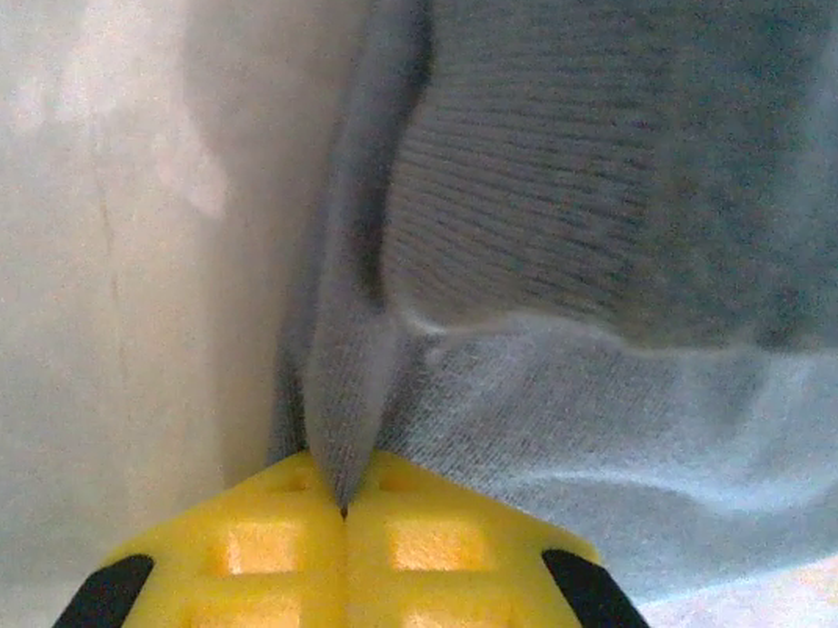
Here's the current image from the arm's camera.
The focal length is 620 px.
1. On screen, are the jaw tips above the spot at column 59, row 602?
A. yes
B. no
A
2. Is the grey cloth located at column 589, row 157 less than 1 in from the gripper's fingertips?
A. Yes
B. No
B
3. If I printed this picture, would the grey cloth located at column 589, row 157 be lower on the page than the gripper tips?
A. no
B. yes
A
